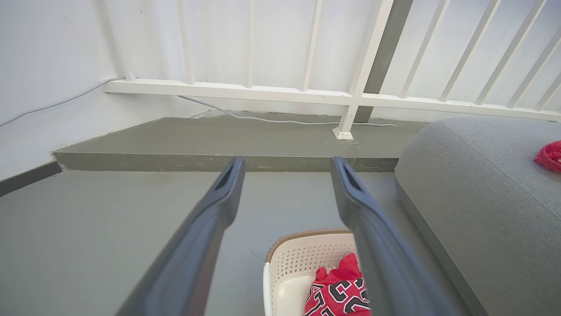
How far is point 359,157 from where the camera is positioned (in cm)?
79.0

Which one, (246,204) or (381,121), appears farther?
(381,121)

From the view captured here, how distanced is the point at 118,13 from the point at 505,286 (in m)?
1.08

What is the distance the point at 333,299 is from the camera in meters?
0.42

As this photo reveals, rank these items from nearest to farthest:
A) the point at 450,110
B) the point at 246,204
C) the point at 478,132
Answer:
the point at 478,132 → the point at 246,204 → the point at 450,110

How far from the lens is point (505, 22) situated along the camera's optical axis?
858 millimetres

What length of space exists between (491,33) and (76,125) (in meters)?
1.65

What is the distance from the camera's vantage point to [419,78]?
101.3 cm

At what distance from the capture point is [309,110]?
41.43 inches

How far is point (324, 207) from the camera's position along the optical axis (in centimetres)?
67.8

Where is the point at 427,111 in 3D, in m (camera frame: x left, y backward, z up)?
(-0.763, -1.095, 0.205)

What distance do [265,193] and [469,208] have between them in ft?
1.69

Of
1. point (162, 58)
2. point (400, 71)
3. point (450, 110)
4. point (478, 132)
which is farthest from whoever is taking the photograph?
point (400, 71)

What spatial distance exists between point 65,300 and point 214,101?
78.6 centimetres

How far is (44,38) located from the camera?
488 mm

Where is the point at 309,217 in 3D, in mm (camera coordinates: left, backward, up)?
(-88, -644, -197)

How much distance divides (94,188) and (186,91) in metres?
0.41

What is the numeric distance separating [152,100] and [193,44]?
266 mm

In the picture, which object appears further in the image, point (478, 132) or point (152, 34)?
point (152, 34)

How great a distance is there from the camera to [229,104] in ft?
3.24

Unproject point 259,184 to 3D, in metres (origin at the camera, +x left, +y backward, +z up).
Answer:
(0.071, -0.724, -0.112)

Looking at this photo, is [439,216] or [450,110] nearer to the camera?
[439,216]

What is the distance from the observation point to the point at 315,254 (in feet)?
1.58
